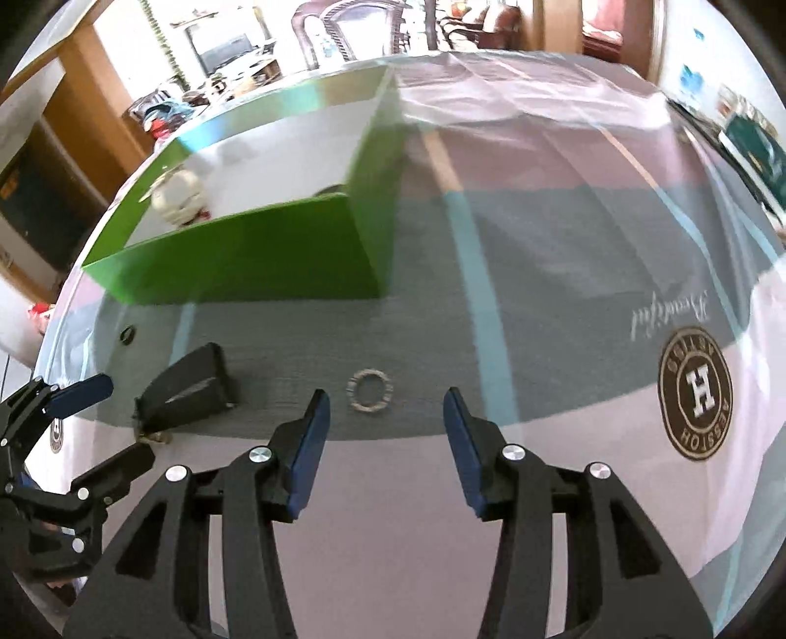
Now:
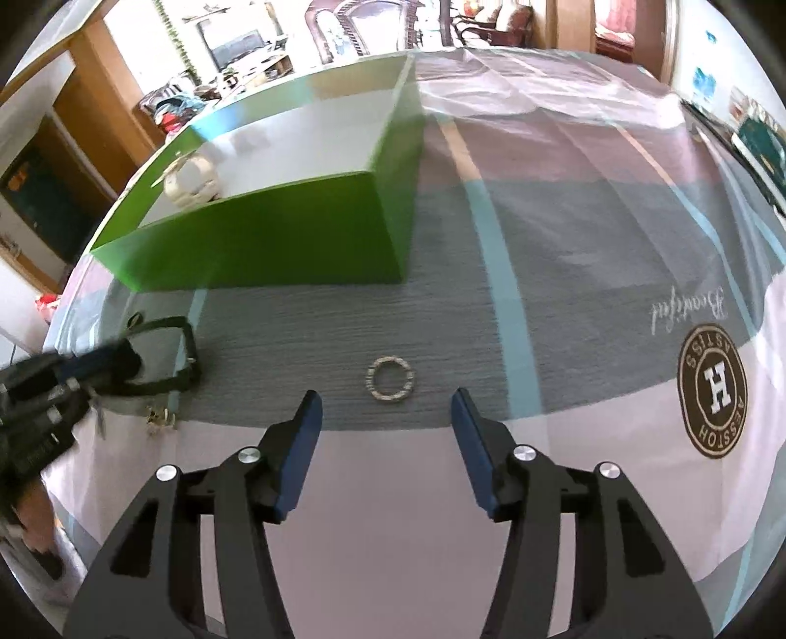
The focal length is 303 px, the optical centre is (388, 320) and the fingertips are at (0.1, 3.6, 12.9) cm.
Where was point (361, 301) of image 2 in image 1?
[342, 316]
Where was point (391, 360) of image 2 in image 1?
[372, 373]
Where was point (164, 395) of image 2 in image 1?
[157, 408]
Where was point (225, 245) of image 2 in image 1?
[212, 263]
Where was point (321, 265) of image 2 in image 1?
[304, 281]
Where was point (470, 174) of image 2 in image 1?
[451, 184]
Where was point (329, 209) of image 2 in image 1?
[308, 231]
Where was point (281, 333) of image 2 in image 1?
[267, 347]
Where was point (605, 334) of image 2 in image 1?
[584, 342]
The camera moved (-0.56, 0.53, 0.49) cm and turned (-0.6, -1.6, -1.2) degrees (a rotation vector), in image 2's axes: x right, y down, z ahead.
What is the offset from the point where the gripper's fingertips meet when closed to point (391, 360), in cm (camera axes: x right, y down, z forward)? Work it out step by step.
Same point in image 1: (372, 373)
Lens distortion: small
Corrected for the turn = (372, 373) rotated by (0.6, 1.6, 1.2) degrees = (379, 369)
Parallax in x = 379 − 391 = -12 px
Pixels from centre = 379 − 388 = -9 px
Depth = (focal length × move right − pixels from centre × move ahead) / parallax = (303 × (-0.56) − (-9) × 0.49) / (-12) = (-169.68 − (-4.41)) / (-12) = -165.27 / (-12) = 13.8 cm
Right of the camera = (x − centre x) × depth / focal length = (391 − 388) × 13.8 / 303 = 0.1 cm
Down from the camera = (y − centre y) × depth / focal length = (360 − 320) × 13.8 / 303 = 1.8 cm
Offset = (right, down, depth) − fingertips = (0.1, 1.8, 13.8) − (0.1, 3.6, 12.9) = (0.0, -1.8, 0.9) cm
If I closed now, would that point be between the fingertips? maybe
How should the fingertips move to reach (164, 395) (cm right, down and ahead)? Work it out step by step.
Same point in image 1: (157, 408)
Lens distortion: too large to triangulate
Depth by eye ≈ 16.2 cm
Right of the camera ≈ -15.5 cm
Down from the camera ≈ 5.2 cm
Offset = (right, down, depth) − fingertips = (-15.5, 5.2, 16.2) − (0.1, 3.6, 12.9) = (-15.6, 1.6, 3.3) cm
If I closed now, would that point be between the fingertips? no
